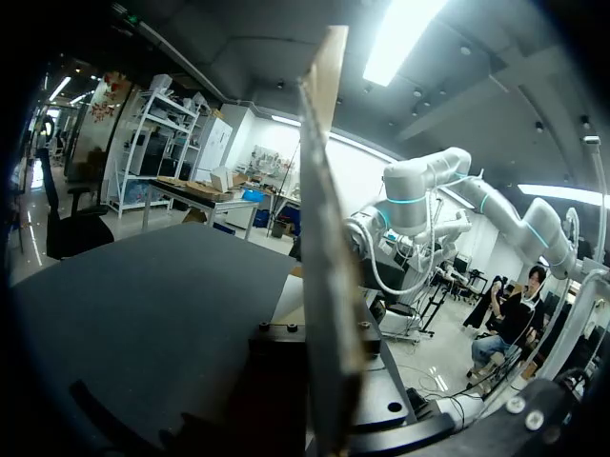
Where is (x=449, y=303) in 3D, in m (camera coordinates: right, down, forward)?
(2.845, 1.422, 3.344)

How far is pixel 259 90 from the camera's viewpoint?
12.483ft

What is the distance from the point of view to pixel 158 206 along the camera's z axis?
2.740 meters

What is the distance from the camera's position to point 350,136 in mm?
4320

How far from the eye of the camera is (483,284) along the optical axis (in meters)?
3.885

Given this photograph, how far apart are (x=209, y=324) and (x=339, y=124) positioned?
491.8 centimetres

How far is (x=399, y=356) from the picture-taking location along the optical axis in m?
1.427

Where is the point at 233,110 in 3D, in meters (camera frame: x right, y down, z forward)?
(-1.852, -2.902, 3.746)

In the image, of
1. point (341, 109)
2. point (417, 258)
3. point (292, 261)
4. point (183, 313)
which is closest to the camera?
point (183, 313)

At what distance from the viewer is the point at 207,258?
48.5cm

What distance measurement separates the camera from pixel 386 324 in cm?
154.6

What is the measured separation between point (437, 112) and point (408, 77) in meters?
0.703

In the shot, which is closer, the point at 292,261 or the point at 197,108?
the point at 292,261

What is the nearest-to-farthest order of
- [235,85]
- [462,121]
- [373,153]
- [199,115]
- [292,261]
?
[292,261]
[462,121]
[199,115]
[235,85]
[373,153]

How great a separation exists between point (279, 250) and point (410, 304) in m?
2.072

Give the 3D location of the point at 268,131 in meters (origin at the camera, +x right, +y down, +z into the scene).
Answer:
(-1.140, -2.610, 4.481)

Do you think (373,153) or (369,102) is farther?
(373,153)

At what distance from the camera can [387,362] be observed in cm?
32.1

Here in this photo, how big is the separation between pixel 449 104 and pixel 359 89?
1774mm

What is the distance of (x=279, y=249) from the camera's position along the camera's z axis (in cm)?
316.7

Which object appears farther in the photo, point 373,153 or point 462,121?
point 373,153

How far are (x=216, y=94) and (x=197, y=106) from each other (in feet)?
3.825

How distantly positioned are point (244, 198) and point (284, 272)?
1471 millimetres
